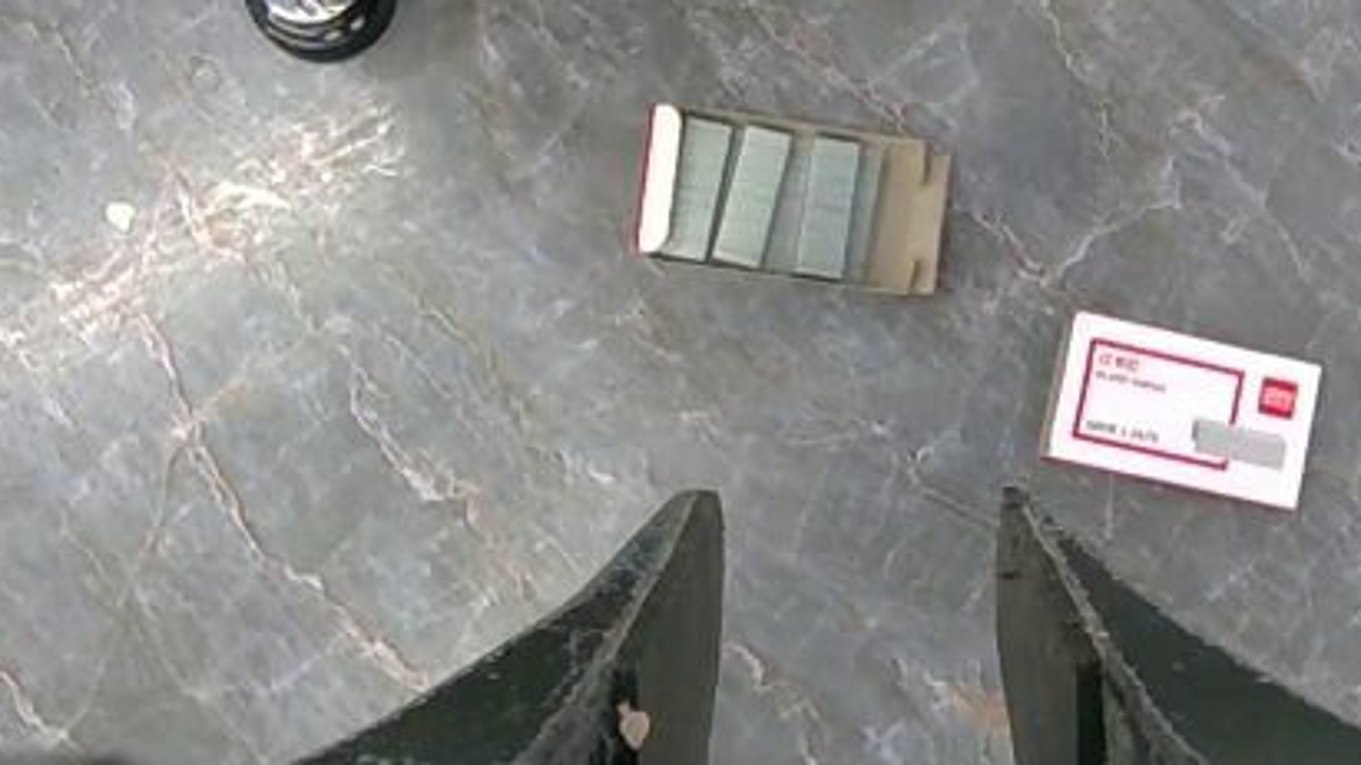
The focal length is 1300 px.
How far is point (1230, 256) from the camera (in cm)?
35.4
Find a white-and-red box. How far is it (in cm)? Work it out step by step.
Pixel: (1180, 408)
Opposite edges: (1059, 383), (1305, 436)
Size in pixels = √((1305 − 1059)² + (436 − 383)²) = 252 px
Real size ≈ 6.8 cm
Depth = focal length × real size ÷ size in pixels = 1300 × 6.8 ÷ 252 = 35.1 cm
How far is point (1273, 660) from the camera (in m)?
0.348
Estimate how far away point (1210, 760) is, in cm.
7.7
